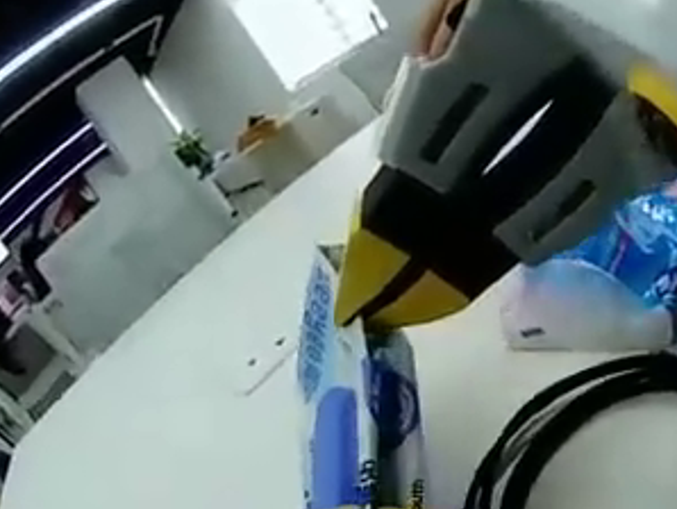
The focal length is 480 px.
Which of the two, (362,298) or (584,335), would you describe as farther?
(584,335)

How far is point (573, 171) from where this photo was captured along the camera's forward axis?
0.12 meters

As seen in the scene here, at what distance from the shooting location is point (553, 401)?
19.8 centimetres

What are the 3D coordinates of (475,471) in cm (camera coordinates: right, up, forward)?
(6.4, -10.2, 20.4)

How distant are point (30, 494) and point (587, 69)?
781mm

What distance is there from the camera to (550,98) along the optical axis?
114 millimetres

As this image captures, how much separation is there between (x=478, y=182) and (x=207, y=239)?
3.446 feet

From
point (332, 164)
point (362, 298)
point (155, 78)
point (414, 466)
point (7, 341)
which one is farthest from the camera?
point (155, 78)

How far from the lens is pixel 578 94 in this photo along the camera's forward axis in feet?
0.36

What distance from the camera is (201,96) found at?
5.97 m

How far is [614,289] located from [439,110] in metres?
0.14

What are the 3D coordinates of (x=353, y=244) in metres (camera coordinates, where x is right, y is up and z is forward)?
(0.004, 0.003, 0.147)

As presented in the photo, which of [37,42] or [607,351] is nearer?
[607,351]

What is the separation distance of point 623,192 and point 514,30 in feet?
0.19

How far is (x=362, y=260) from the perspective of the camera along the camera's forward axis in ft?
0.49

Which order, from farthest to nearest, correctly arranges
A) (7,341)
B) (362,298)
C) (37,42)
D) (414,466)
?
(37,42) > (7,341) > (362,298) > (414,466)

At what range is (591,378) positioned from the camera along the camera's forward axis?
0.19 metres

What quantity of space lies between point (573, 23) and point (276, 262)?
595mm

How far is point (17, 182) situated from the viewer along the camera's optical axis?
483.8 cm

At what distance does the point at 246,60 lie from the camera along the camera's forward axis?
4.65m

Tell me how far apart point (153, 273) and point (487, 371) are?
38.14 inches

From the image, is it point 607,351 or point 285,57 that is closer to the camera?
point 607,351

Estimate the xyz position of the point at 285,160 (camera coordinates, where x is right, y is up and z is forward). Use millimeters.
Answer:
(-381, 663, 3332)
